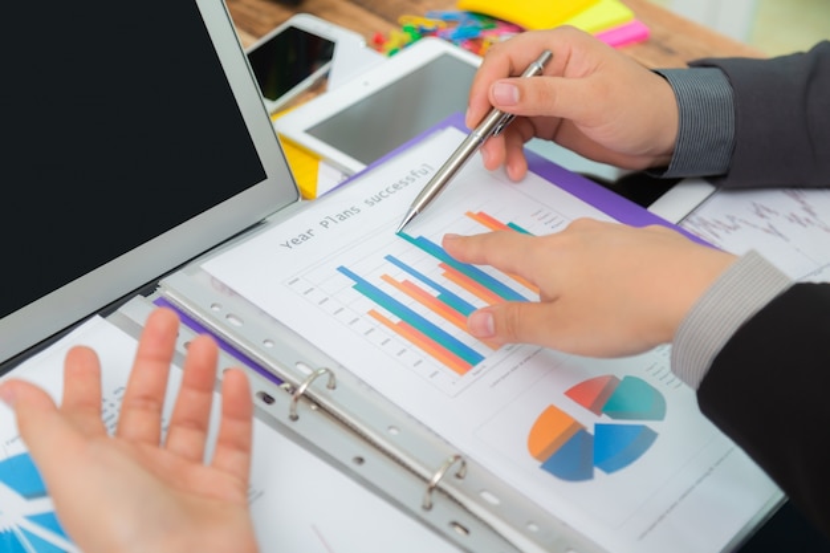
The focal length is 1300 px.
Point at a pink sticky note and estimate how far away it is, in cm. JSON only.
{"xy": [625, 33], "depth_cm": 115.7}
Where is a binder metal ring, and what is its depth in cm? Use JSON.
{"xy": [440, 476], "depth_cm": 73.9}
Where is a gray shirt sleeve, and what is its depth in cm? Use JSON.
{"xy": [723, 314], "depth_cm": 75.9}
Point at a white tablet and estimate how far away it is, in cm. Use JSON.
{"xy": [383, 104], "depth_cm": 104.3}
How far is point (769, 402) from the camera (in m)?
0.746
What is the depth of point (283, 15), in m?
1.183
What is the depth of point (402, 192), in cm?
91.5
